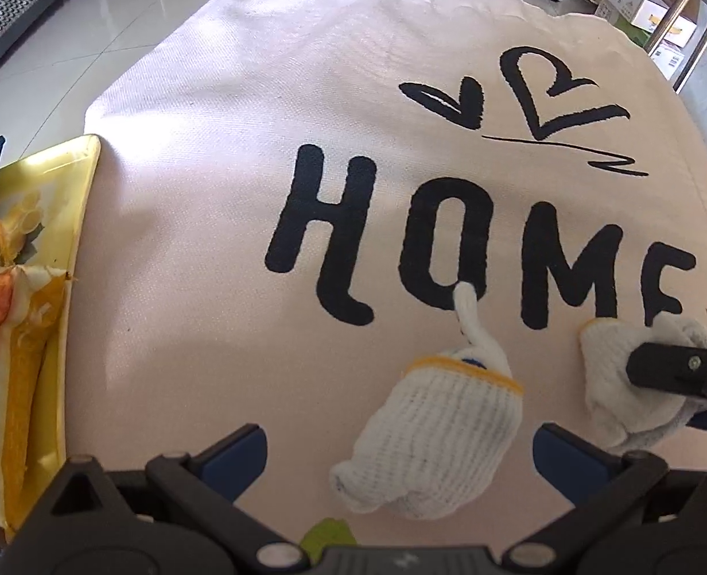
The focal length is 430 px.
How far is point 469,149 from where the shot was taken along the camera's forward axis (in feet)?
0.751

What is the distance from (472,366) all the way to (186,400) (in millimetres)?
126

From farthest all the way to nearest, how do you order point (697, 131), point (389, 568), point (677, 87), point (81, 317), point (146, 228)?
point (677, 87) > point (697, 131) > point (146, 228) > point (81, 317) > point (389, 568)

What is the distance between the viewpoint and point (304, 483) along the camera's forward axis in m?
0.166

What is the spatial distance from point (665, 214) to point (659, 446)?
0.148m

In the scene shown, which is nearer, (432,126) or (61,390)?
(61,390)

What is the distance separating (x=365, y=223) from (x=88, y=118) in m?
0.210

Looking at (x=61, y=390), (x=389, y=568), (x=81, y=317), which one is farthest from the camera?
(x=81, y=317)

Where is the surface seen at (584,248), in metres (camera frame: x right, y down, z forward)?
(0.136, -0.026, 0.228)

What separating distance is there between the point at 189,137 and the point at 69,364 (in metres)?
0.143

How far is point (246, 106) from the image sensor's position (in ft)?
0.752

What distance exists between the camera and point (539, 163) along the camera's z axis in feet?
0.749

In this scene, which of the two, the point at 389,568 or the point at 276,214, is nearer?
the point at 389,568

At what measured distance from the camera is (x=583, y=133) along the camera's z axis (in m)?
0.246

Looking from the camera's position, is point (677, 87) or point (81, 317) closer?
point (81, 317)

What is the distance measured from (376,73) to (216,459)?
24.7cm

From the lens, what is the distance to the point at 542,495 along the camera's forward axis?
0.165 meters

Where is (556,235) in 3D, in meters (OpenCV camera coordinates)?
(0.117, -0.033, 0.229)

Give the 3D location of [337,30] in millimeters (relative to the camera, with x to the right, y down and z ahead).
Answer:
(-17, -189, 276)

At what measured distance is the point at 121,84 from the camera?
0.253 metres

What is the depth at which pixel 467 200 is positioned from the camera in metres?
0.229

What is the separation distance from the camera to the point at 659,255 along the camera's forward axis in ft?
0.726

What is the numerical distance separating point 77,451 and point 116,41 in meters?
1.061
